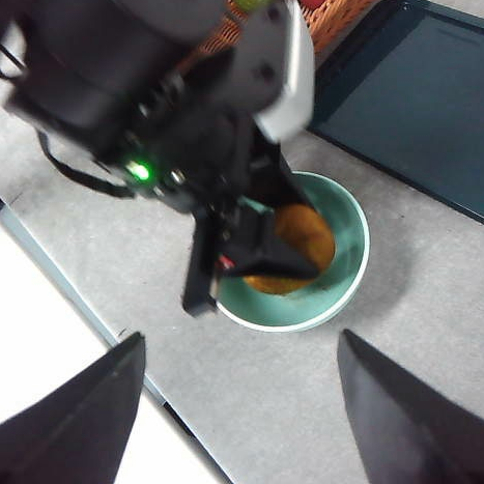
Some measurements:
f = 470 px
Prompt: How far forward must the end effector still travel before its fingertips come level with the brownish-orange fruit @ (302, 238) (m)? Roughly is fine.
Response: About 0.17m.

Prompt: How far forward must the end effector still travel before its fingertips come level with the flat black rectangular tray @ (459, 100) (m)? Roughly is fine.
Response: About 0.29m.

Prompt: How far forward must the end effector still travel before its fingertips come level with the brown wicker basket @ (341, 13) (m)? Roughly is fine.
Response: About 0.36m.

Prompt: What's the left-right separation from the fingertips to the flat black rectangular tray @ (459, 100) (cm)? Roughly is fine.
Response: My estimate is 18cm to the right.

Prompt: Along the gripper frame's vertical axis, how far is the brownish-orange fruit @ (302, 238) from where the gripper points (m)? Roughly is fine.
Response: Move 0.04m down.

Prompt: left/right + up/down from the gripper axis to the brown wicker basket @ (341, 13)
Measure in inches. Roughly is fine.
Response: It's 4in to the right and 4in up in the gripper's frame.

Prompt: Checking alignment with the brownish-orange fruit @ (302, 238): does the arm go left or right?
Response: Right, judging by the image.

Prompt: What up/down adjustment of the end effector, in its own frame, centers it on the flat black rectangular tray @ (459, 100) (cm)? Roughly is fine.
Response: It's 4cm up in the gripper's frame.

